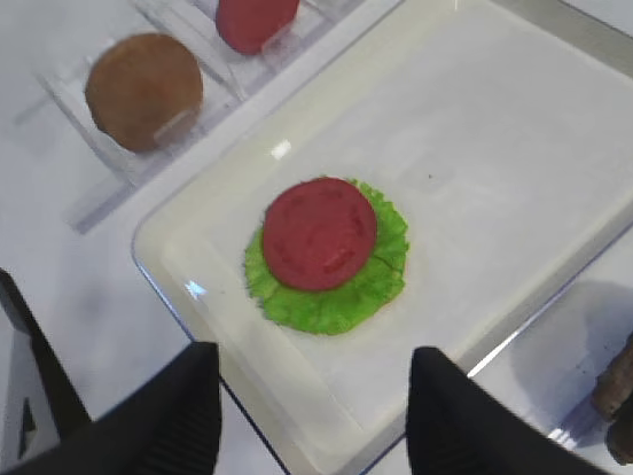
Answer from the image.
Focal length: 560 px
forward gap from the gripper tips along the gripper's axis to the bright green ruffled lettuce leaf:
22.4 cm
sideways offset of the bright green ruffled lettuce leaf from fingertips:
right 0.5 cm
